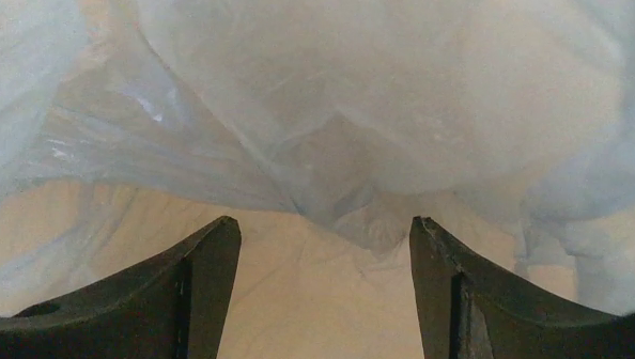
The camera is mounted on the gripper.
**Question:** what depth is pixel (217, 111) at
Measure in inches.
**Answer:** The depth is 6.3 inches.

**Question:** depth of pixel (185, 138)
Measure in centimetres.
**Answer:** Depth: 16.4 centimetres.

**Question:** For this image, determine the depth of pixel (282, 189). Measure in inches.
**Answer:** The camera is 6.5 inches from pixel (282, 189).

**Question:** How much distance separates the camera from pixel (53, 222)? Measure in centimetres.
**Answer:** The depth is 17.0 centimetres.

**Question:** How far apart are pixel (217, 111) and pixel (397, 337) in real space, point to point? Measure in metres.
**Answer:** Just about 0.100 metres.

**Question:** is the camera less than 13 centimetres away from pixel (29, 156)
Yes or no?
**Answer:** no

